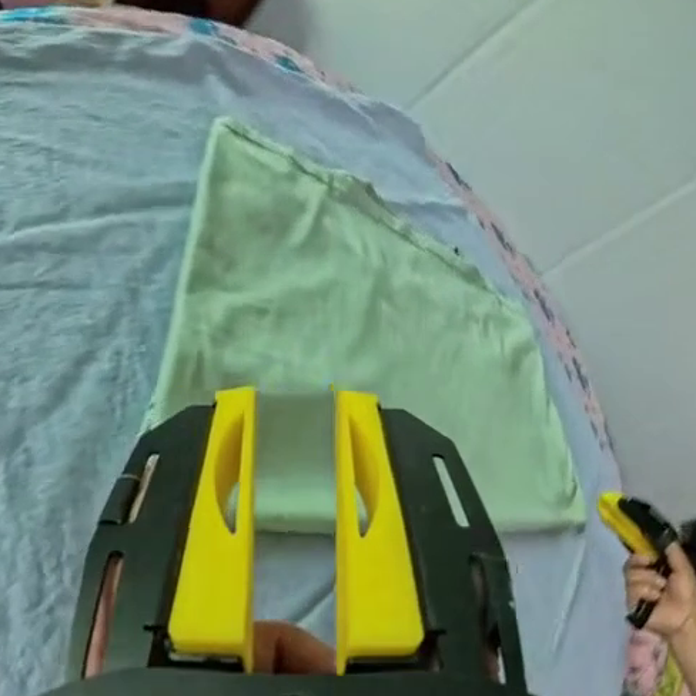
Query: Which one is closer up, the surface at x=256, y=298 or the green shirt at x=347, y=305?
Result: the surface at x=256, y=298
Query: Between the surface at x=127, y=293 and the surface at x=368, y=176, which is nearer the lens?
Result: the surface at x=127, y=293
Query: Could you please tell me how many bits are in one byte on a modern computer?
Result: There are eight bits in one byte.
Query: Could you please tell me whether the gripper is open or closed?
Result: The gripper is open.
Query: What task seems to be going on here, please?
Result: Folding a green cloth
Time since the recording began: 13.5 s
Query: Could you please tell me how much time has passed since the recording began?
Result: 13.5 seconds have passed since the recording began.
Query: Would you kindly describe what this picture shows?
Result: A gripper with yellow jaws and black sides is held over a light green piece of fabric lying on a rounded surface covered in pale blue cloth, with a hand holding another yellow and black device at the right edge.
